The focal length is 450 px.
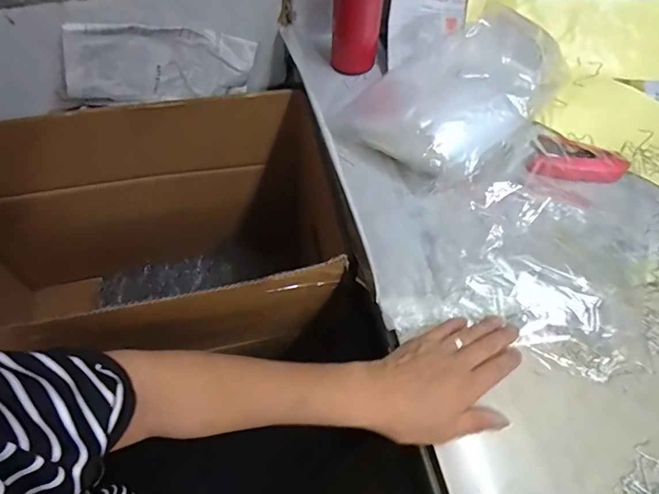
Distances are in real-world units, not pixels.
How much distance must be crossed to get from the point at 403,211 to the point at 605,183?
24.2cm

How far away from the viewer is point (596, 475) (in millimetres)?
389

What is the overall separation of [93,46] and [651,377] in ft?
2.472

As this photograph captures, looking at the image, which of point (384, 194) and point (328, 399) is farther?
point (384, 194)

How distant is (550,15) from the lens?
667mm

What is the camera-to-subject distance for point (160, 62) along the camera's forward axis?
0.660m

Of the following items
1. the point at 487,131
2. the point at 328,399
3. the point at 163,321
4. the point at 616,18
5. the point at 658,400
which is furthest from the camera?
the point at 616,18

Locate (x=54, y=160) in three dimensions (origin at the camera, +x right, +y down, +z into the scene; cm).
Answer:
(-42.3, -13.3, 64.8)

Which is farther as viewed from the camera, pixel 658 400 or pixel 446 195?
pixel 446 195

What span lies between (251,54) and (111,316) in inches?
18.45

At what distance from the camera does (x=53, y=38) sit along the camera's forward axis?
0.661 metres

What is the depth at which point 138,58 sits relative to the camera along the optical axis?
0.636 meters

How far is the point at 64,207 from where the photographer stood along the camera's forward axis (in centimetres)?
74.9

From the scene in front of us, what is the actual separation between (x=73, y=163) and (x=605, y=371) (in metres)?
0.739

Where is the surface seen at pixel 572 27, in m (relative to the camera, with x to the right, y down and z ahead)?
(0.337, -0.308, 0.660)

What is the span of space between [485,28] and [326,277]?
40.3 centimetres

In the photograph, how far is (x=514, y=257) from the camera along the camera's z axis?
49.3 centimetres

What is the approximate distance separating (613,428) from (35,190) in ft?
2.669

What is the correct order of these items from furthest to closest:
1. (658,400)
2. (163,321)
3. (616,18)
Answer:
(616,18)
(163,321)
(658,400)

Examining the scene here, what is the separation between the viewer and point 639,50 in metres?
0.644

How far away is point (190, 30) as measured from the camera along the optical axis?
64.5cm

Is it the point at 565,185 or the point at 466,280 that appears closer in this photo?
the point at 466,280

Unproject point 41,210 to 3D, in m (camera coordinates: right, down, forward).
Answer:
(-0.505, -0.064, 0.736)
